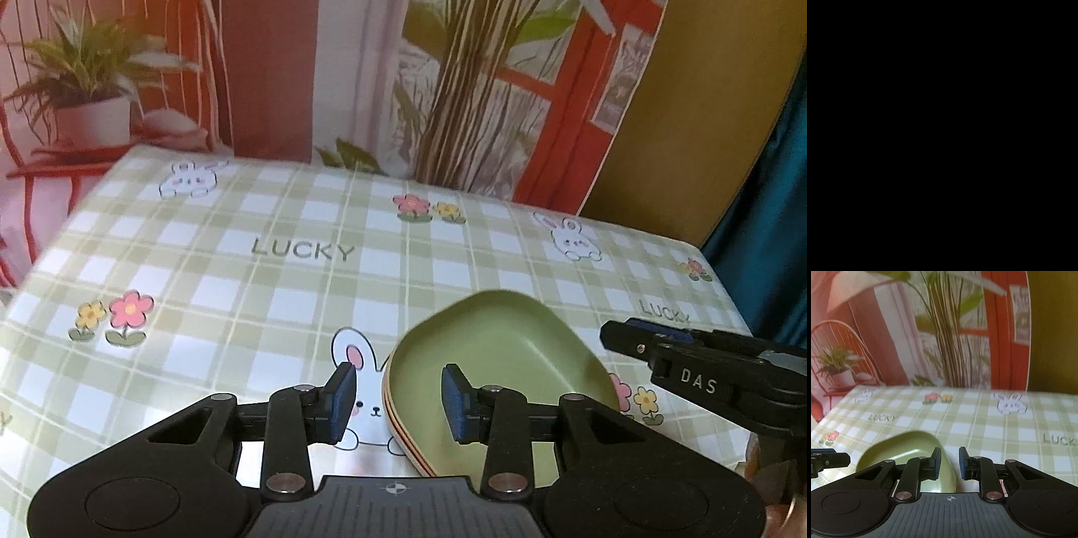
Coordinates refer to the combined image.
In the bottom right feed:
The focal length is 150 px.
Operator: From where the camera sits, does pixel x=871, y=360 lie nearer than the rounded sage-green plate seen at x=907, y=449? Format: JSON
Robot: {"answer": false}
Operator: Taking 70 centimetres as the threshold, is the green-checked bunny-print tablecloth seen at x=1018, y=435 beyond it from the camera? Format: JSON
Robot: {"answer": false}
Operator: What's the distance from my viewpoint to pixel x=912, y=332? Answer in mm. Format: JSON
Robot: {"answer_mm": 405}
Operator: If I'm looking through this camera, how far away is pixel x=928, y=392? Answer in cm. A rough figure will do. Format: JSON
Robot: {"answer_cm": 45}
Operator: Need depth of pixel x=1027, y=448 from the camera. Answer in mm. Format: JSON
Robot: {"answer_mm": 236}
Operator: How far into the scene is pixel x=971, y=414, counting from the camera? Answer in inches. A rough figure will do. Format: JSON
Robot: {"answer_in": 13}
